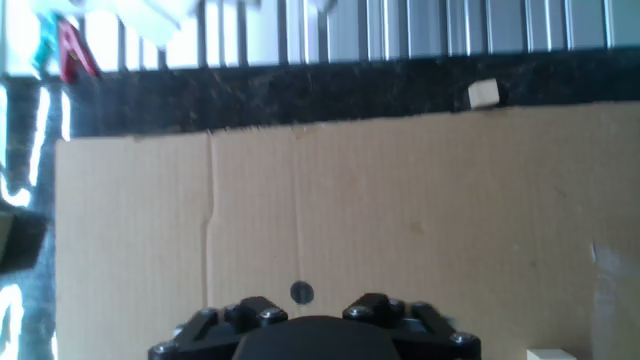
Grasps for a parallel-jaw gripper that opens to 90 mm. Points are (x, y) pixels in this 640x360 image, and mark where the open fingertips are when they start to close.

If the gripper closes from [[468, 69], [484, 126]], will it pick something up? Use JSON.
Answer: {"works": true}

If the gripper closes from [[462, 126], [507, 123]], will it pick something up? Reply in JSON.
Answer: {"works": false, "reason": "misses"}

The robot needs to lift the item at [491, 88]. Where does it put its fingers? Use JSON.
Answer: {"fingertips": [[460, 97], [505, 95]]}

